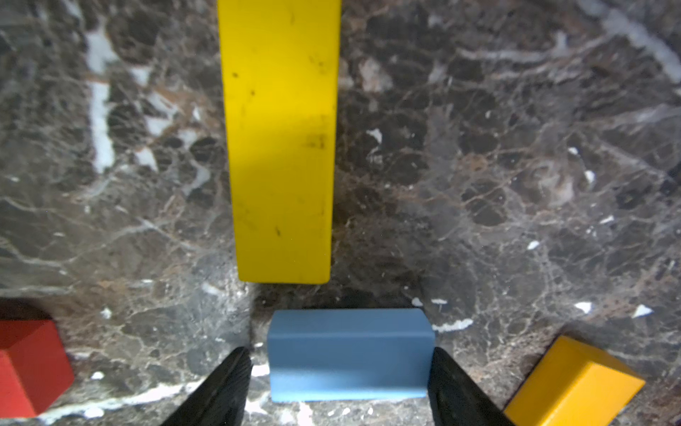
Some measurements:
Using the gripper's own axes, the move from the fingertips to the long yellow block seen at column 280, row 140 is 0.02 m left, 0.08 m up and 0.00 m forward.
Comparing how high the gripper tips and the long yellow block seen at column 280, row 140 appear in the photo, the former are lower.
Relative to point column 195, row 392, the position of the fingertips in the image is higher.
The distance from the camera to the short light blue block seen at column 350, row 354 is 0.08 m.
